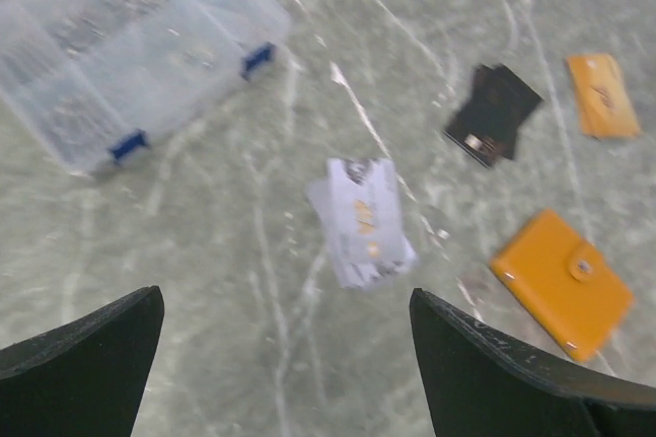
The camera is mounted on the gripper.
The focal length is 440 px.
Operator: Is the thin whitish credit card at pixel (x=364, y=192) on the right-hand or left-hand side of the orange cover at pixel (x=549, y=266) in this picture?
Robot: Left
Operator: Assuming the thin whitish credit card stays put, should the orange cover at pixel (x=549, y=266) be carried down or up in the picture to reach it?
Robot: Up
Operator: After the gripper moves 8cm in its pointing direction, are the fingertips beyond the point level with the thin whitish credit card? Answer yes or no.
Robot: No
